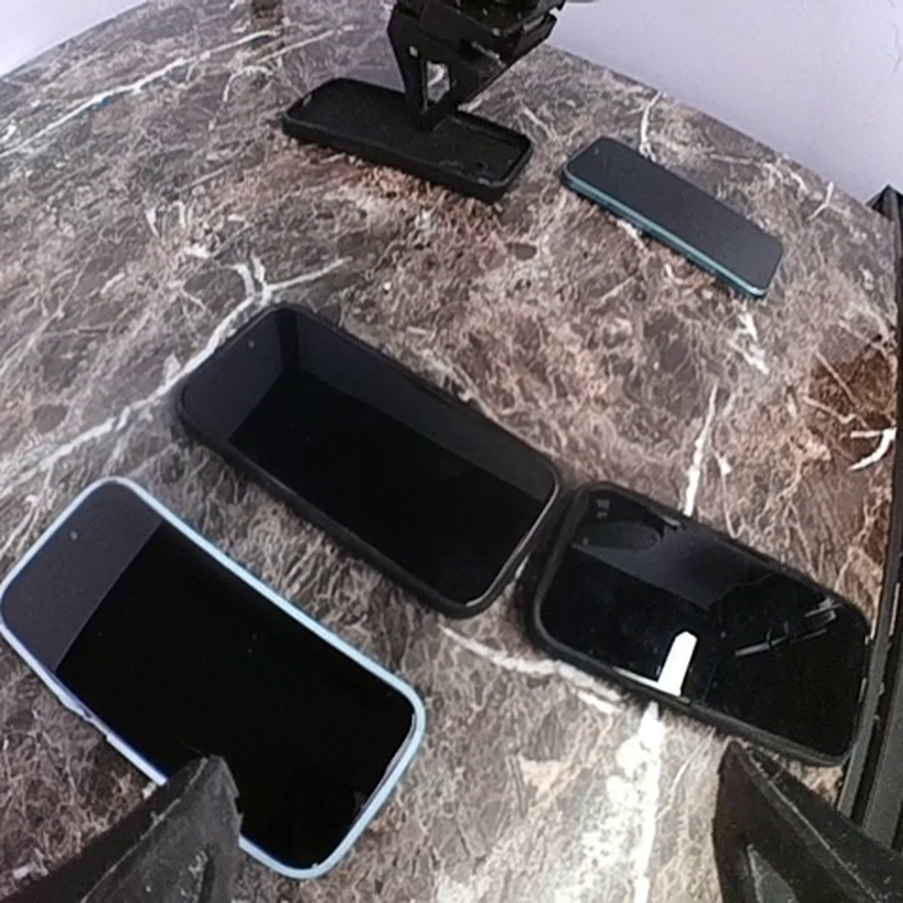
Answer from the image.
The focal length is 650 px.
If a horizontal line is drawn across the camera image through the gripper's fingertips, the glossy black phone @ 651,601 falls above it.
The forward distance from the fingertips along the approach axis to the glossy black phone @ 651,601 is 12.6 centimeters.
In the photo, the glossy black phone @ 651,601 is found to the right of the gripper.
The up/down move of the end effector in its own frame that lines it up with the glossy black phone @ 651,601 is 5.6 centimeters down.
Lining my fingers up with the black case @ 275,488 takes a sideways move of 7.3 centimeters to the left.
